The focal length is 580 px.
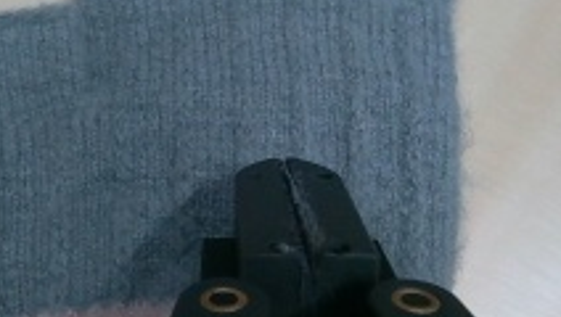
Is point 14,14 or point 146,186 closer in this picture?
point 146,186

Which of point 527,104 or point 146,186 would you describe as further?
point 527,104

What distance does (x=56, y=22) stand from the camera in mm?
113

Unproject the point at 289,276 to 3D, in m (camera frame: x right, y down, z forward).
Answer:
(0.001, 0.016, 0.077)

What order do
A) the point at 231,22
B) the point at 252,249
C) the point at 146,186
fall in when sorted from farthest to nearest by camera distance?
the point at 231,22, the point at 146,186, the point at 252,249

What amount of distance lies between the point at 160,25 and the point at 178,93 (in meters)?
0.02

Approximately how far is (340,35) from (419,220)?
43 mm

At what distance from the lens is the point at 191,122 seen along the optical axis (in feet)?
0.35

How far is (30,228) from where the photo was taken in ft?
0.30

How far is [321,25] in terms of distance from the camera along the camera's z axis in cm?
12.7

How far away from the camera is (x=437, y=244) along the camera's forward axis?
0.13 m

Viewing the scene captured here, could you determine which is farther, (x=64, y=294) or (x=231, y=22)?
(x=231, y=22)

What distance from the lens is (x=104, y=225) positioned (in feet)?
0.31

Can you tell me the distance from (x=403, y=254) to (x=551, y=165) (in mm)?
49

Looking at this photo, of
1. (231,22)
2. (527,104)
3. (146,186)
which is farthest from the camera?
(527,104)

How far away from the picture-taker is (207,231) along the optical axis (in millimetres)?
99

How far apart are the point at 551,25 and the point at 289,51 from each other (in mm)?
78

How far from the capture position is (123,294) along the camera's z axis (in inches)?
3.64

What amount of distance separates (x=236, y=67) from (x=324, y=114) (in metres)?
0.02

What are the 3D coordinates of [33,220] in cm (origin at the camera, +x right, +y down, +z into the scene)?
(-4.1, 1.0, 9.2)

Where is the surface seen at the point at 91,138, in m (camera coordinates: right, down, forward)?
(-0.034, -0.004, 0.100)

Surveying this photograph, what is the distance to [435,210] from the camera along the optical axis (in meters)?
0.13
